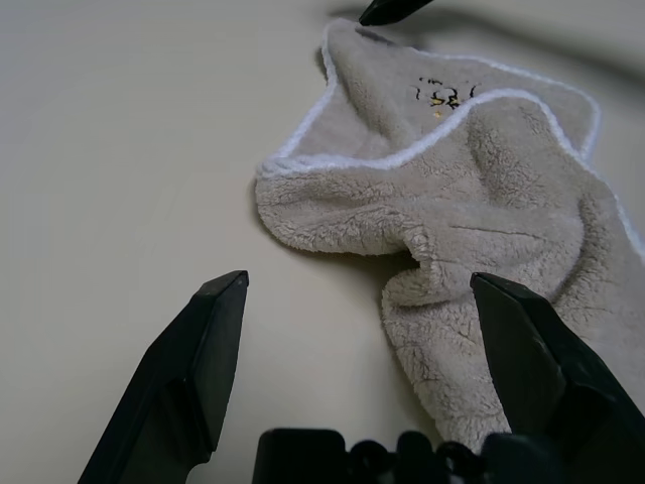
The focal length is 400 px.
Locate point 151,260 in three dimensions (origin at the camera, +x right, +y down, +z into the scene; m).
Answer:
(-0.084, 0.007, 0.196)

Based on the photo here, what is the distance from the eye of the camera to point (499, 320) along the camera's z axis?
0.336 ft

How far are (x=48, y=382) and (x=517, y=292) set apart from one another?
0.18 m

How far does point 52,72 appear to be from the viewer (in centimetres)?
29.3

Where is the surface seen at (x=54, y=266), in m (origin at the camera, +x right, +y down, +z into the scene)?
(-0.129, 0.010, 0.192)

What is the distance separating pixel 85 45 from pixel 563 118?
14.71 inches

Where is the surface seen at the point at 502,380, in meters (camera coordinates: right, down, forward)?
(0.045, 0.033, 0.098)

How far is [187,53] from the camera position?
12.64 inches

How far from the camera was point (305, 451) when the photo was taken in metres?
0.06

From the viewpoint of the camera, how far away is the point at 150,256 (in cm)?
19.7

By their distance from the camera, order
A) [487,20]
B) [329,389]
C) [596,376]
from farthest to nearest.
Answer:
[487,20] → [329,389] → [596,376]

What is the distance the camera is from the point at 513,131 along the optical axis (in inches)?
9.05

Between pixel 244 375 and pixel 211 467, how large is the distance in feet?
0.12

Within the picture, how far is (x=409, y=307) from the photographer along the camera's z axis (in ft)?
0.59

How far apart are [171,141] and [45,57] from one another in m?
0.15

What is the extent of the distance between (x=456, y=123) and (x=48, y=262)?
234mm

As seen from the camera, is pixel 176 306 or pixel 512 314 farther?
pixel 176 306

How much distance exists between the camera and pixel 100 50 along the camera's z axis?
315mm

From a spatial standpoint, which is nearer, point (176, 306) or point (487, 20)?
point (176, 306)

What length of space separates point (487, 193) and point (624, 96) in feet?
0.72

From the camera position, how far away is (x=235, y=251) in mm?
204

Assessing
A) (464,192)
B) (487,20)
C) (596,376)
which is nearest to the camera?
(596,376)
